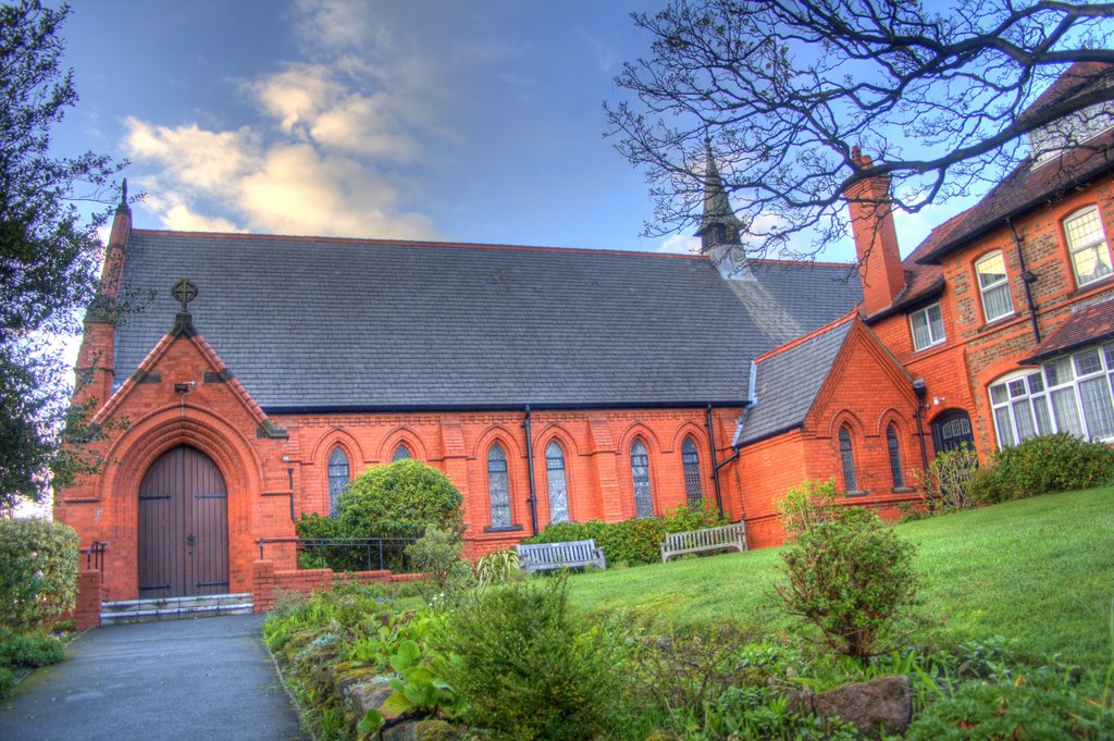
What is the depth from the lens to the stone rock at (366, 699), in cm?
725.8
